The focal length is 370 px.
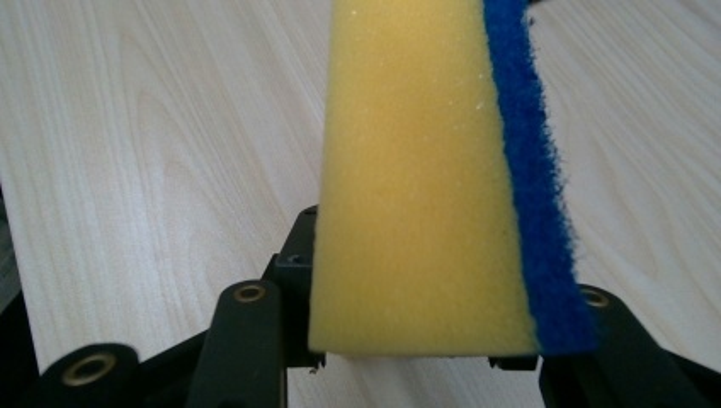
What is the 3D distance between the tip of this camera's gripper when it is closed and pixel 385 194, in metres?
0.048

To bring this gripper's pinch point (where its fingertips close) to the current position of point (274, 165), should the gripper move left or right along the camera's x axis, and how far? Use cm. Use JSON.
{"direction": "left", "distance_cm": 4.9}

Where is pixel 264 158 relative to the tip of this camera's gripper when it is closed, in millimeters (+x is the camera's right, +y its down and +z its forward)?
(-54, -28, 61)

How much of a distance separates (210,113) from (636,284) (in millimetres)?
211

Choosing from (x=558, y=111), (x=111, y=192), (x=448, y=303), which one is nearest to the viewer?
(x=448, y=303)

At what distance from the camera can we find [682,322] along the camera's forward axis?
0.508 feet

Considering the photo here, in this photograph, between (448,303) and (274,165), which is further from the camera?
(274,165)

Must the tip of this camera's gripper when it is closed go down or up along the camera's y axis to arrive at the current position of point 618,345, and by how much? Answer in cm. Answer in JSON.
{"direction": "down", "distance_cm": 1.8}

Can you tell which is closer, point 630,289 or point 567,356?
point 567,356

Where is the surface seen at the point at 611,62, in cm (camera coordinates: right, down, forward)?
(13.9, -7.9, 20.3)

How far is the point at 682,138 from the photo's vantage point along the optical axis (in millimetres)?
188

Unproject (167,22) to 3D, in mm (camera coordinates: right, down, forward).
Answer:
(-105, -99, 200)

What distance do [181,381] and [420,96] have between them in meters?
0.070

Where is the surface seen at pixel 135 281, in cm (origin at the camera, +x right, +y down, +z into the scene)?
(-9.3, 3.2, 15.2)

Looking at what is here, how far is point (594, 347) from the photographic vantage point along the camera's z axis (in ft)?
0.200

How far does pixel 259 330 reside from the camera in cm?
6.6

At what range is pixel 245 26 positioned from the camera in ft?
0.659

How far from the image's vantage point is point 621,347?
2.45 inches

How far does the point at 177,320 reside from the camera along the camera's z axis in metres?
0.147

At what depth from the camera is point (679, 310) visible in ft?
0.513

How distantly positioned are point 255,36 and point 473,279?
187mm

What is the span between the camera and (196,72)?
0.189 meters

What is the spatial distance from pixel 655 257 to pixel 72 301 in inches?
9.81

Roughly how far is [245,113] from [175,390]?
0.141 m

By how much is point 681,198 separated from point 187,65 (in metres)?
0.253

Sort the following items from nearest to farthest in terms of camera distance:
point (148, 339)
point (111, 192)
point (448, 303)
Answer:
point (448, 303) < point (148, 339) < point (111, 192)

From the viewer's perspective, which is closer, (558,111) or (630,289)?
(630,289)
